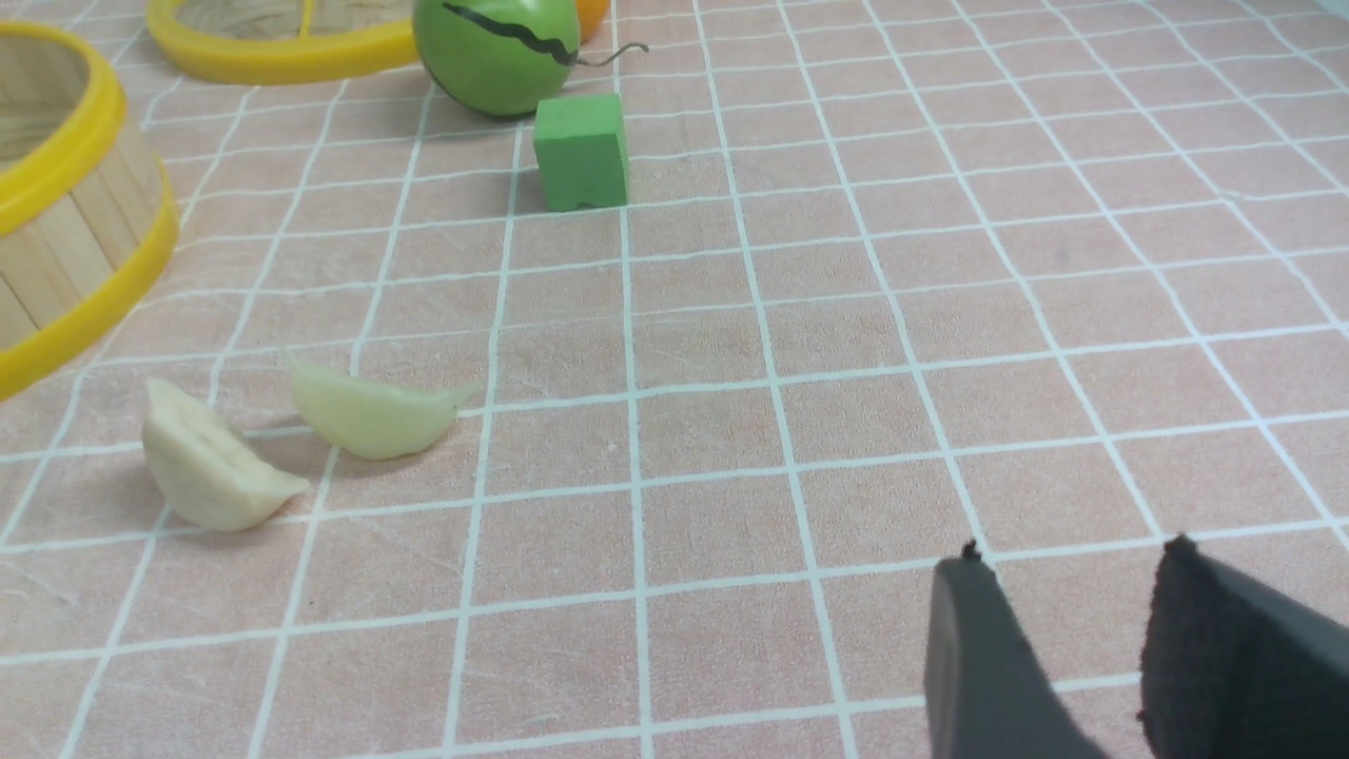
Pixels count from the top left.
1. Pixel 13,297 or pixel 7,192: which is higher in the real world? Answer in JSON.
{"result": "pixel 7,192"}
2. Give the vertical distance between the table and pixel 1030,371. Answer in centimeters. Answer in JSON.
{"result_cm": 0}
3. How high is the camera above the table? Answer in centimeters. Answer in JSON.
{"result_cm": 22}
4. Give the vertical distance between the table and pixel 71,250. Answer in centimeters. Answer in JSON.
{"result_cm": 4}
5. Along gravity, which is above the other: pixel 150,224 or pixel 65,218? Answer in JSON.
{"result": "pixel 65,218"}
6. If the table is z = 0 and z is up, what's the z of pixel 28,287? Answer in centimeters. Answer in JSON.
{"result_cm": 4}
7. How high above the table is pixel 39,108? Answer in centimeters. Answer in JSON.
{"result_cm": 3}
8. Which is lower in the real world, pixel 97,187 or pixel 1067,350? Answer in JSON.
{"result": "pixel 1067,350"}
